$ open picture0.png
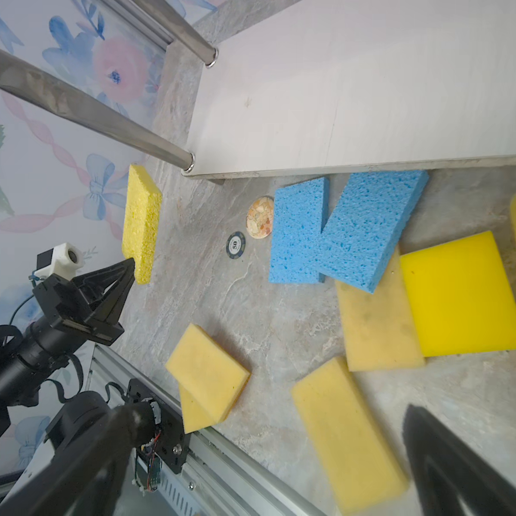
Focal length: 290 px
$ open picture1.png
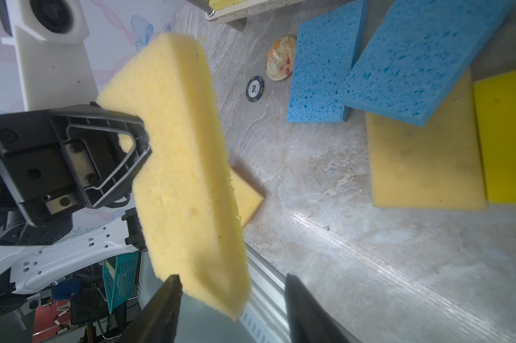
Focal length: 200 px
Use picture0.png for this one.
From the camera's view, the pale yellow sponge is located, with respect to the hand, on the right.
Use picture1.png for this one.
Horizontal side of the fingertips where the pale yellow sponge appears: left
